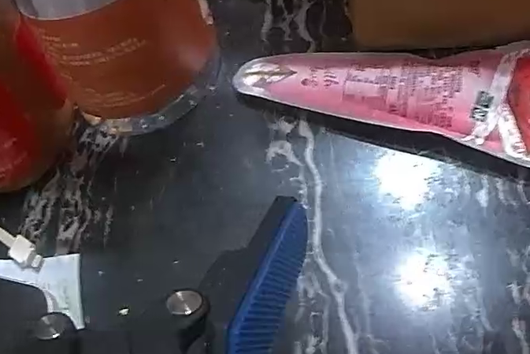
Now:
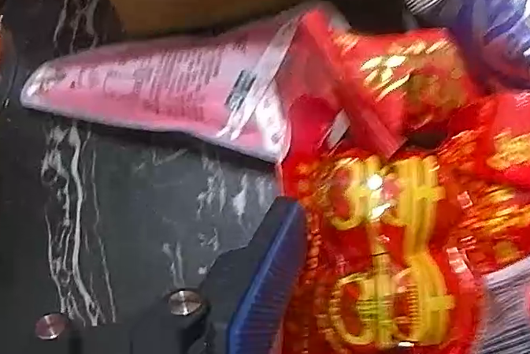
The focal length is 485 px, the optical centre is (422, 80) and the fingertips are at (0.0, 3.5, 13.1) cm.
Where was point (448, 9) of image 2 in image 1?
out of view
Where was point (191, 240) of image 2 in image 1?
[442, 227]
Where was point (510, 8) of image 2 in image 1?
out of view
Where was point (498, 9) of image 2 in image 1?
out of view
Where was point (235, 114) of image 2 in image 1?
[480, 125]
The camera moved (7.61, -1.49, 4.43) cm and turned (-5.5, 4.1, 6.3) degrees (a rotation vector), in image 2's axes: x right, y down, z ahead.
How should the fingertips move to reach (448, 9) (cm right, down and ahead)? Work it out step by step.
Match in image 1: out of view, so can't triangulate
Depth ≈ 18.2 cm
Right of the camera = (x − centre x) × depth / focal length = (448 − 422) × 18.2 / 485 = 1.0 cm
Down from the camera = (y − centre y) × depth / focal length = (9 − 80) × 18.2 / 485 = -2.7 cm
Offset = (right, down, depth) − fingertips = (1.0, -2.7, 18.2) − (0.0, 3.5, 13.1) = (1.0, -6.2, 5.1) cm
Between the fingers? no
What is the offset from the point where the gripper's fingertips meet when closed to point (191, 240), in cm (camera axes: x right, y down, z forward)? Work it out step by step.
Match in image 1: (442, 227)
Lens distortion: too large to triangulate
Depth ≈ 14.2 cm
Right of the camera ≈ -7.7 cm
Down from the camera ≈ 5.3 cm
Offset = (right, down, depth) − fingertips = (-7.7, 5.3, 14.2) − (0.0, 3.5, 13.1) = (-7.7, 1.8, 1.1) cm
Between the fingers? no
